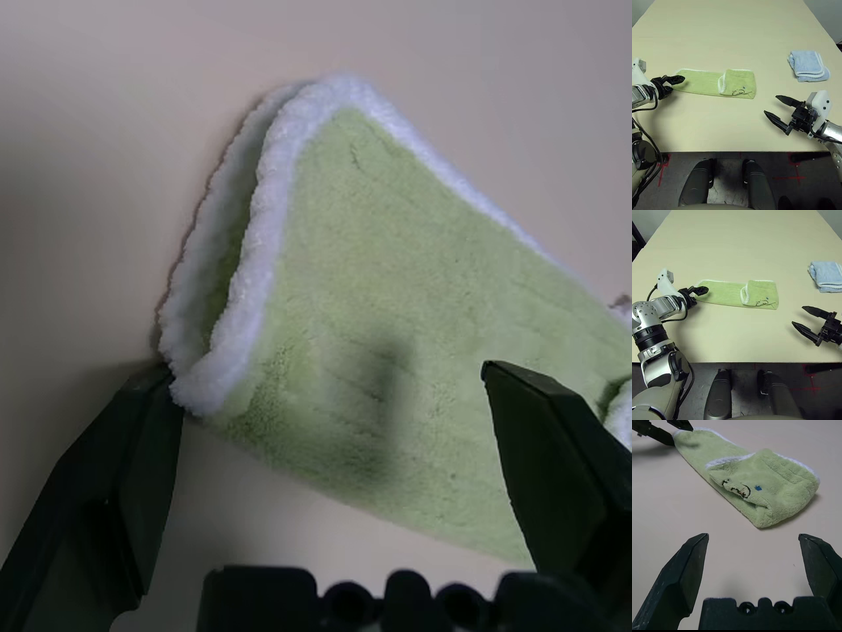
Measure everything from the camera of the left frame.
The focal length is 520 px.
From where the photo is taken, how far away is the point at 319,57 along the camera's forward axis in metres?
0.156

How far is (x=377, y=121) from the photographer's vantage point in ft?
0.518

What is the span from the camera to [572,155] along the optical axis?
247 mm

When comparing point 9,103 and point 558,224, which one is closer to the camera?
point 9,103

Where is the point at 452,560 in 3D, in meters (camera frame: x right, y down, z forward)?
(0.043, 0.078, 0.167)

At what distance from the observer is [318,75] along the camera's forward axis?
0.507 ft

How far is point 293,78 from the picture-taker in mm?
148

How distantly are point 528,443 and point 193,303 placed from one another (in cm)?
7.6

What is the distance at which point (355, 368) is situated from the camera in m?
0.147

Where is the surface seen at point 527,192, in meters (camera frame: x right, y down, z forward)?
(0.086, -0.050, 0.218)

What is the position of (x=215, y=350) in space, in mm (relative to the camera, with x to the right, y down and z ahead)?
(-22, 8, 113)

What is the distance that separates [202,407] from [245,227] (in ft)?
0.156

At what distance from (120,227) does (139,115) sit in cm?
2.7

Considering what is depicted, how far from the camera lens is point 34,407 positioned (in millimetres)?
99

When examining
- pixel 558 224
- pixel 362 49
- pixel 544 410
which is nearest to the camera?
pixel 544 410

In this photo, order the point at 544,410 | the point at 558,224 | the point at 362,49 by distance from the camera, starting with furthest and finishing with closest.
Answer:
the point at 558,224, the point at 362,49, the point at 544,410

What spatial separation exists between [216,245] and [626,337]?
20.8 centimetres

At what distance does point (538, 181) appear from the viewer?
0.225m

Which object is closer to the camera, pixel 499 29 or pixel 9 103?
pixel 9 103

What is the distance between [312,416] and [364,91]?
9.6 cm

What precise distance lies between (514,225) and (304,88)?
0.325 ft

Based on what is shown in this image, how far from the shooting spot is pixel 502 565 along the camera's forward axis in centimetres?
18.2
